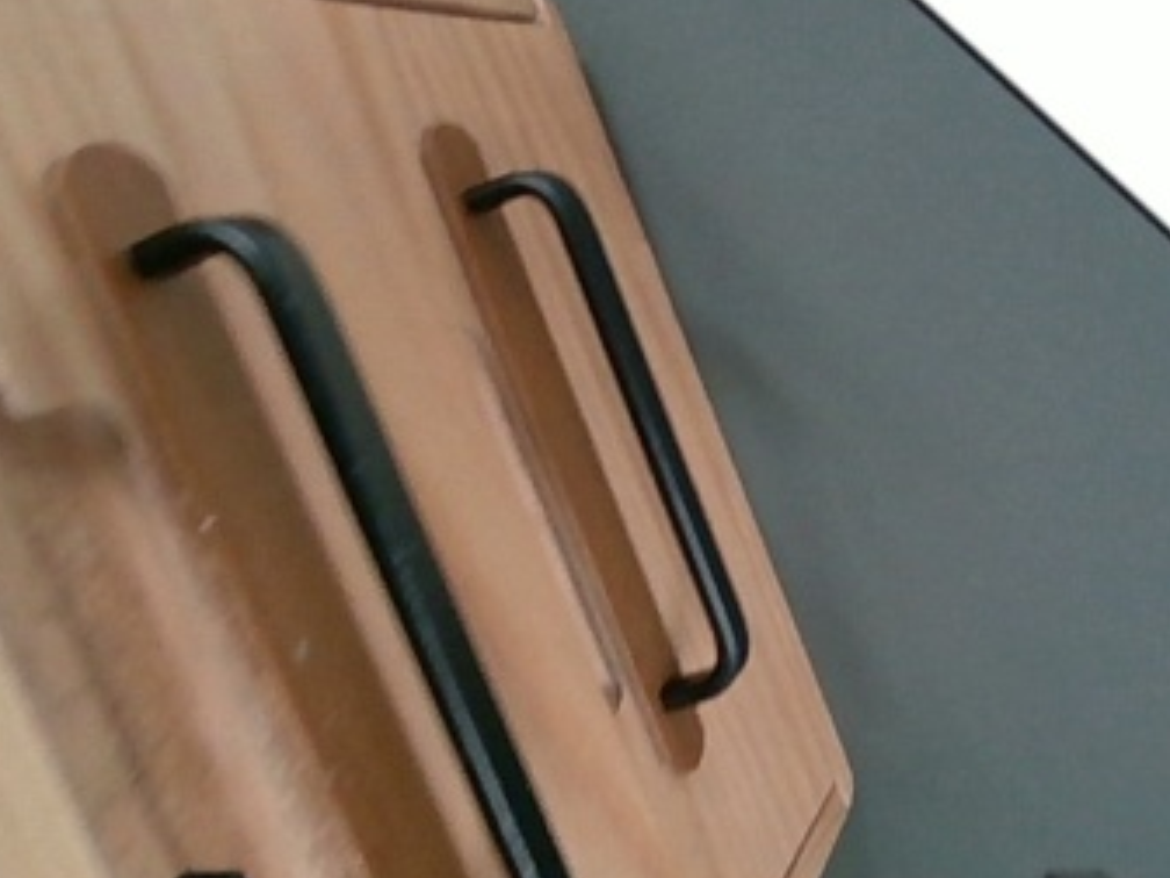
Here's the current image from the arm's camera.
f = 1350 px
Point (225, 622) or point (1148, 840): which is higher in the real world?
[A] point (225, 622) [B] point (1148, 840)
A
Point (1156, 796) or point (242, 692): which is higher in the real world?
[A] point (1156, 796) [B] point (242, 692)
B
